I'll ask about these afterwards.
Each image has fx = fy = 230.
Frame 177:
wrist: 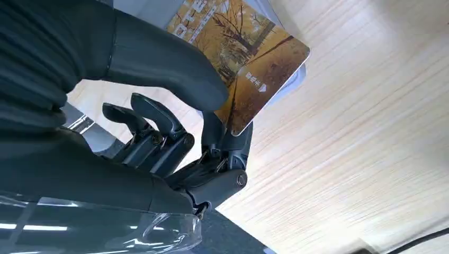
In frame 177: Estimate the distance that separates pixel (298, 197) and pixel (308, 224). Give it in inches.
2.2 in
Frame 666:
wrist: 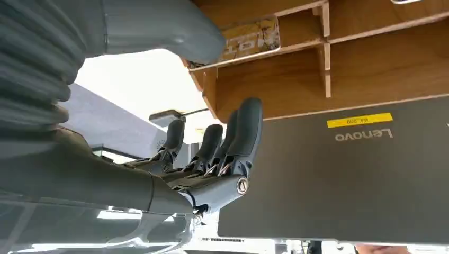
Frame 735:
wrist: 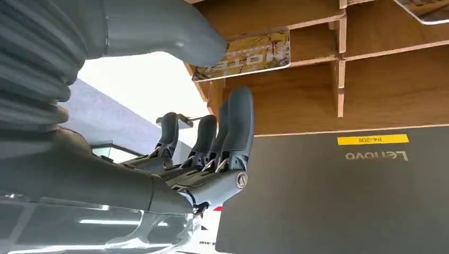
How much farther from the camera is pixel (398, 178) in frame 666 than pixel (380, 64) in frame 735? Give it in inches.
2.2 in
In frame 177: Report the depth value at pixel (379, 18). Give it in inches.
6.6 in
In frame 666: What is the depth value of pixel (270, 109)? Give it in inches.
7.9 in
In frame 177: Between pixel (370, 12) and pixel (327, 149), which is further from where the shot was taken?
Pixel (327, 149)
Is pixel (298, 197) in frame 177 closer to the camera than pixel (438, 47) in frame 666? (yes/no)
No
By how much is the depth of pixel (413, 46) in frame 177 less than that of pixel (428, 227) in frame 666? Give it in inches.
1.1 in
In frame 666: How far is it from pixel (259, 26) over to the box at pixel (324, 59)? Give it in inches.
2.1 in
